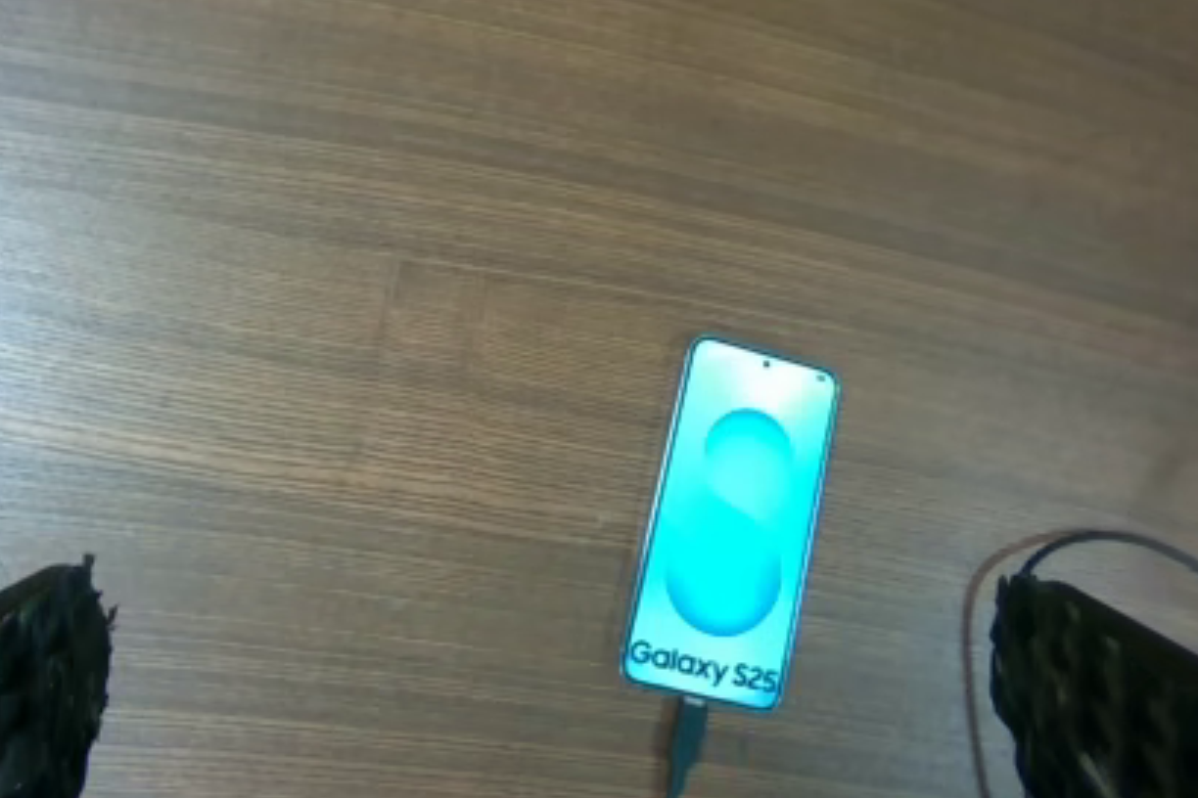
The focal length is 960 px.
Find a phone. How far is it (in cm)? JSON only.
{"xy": [753, 418], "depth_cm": 41.3}
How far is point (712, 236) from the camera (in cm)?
43.3
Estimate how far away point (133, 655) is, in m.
0.35
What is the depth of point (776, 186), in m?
0.45
